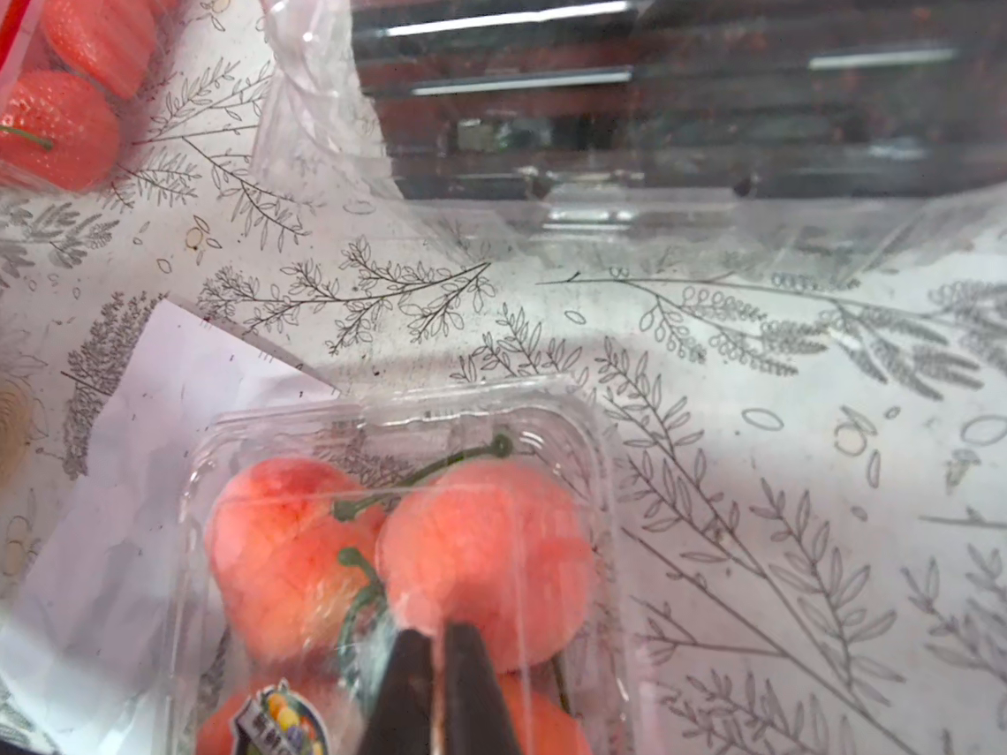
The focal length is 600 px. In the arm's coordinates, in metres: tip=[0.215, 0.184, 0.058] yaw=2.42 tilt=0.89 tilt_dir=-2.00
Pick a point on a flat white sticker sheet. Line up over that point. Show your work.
Flat white sticker sheet: at (147, 452)
Going straight down, the gripper lands at: (436, 667)
Offset right in the image ≈ -0.113 m
Offset up in the image ≈ 0.046 m
Image right, in the arm's axes = (cos(yaw), sin(yaw)) = (cos(2.42), sin(2.42)) = (-0.751, 0.661)
Image up, in the arm's axes = (-sin(yaw), cos(yaw)) = (-0.661, -0.751)
Move = offset right · image right + offset up · image up = -0.113 · (-0.751, 0.661) + 0.046 · (-0.661, -0.751) = (0.054, -0.109) m
Target = tip + move = (0.215, 0.184) + (0.054, -0.109) = (0.269, 0.075) m
Distance to move = √(0.054² + (-0.109)²) = 0.122 m
Lined up before the move (within 0.02 m)? 0.122 ≥ 0.02, so no
